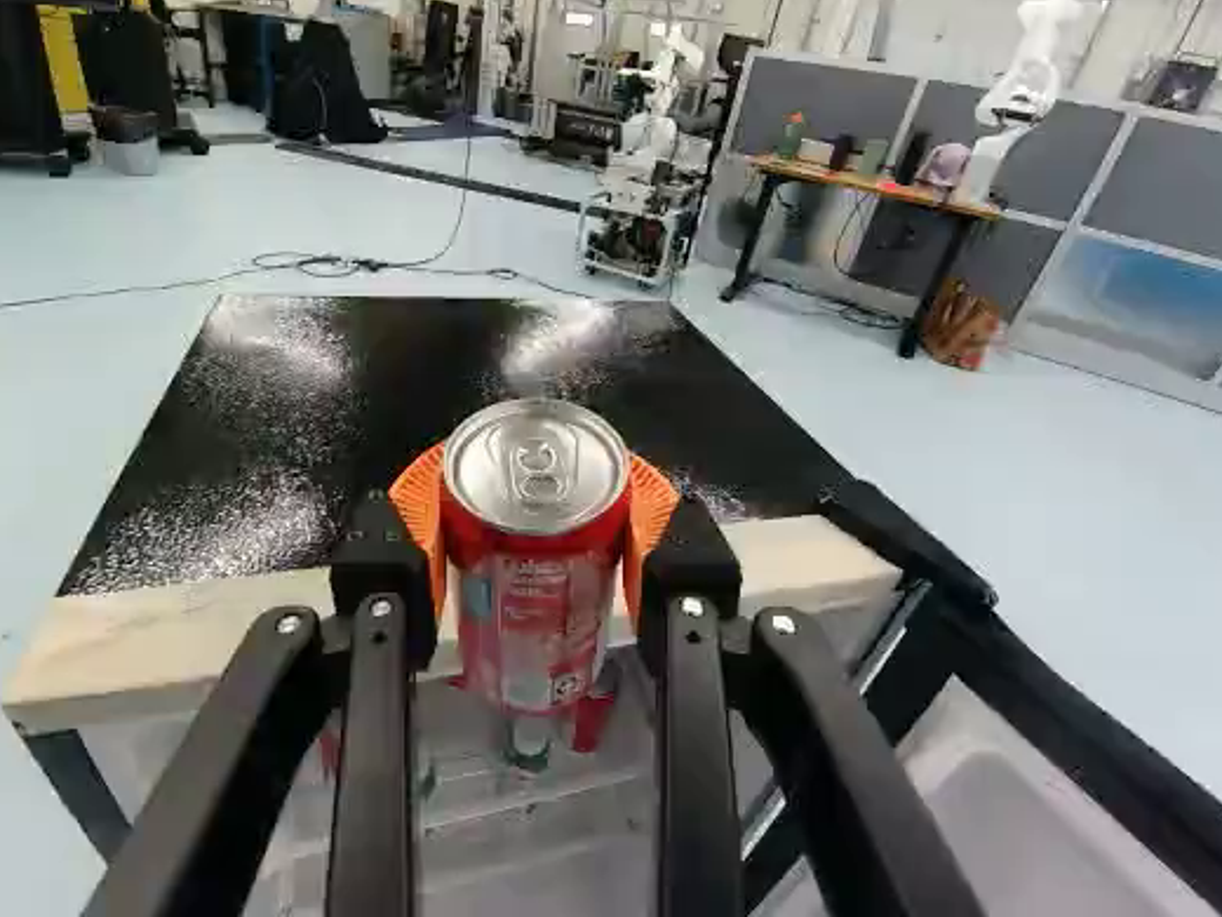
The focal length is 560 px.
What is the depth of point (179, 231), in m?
2.777
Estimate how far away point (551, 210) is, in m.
4.168
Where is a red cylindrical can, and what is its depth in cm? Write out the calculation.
Position in the image: (532, 469)
Opposite edges: (535, 400), (535, 711)
Size in the image = 711 - 400 = 311 px
Physical size ≈ 10.4 cm
Distance from the camera = focal length * physical size / size in the image = 560 * 10.4 / 311 = 18.7 cm
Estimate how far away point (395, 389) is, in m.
0.436
